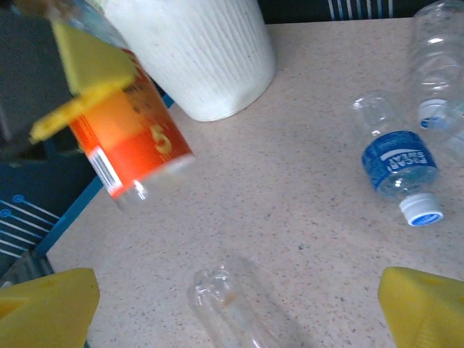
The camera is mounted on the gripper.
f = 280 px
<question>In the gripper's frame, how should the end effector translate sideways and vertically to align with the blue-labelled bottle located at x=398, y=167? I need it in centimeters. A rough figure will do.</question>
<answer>Shift 16 cm right and 4 cm down.</answer>
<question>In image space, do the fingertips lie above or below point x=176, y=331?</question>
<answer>The fingertips appear above point x=176, y=331 in the shot.</answer>
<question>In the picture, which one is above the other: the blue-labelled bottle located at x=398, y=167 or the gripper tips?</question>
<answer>In the picture, the blue-labelled bottle located at x=398, y=167 is above the gripper tips.</answer>
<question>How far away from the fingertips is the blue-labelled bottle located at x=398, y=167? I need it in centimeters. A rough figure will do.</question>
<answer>My estimate: 25 cm.</answer>
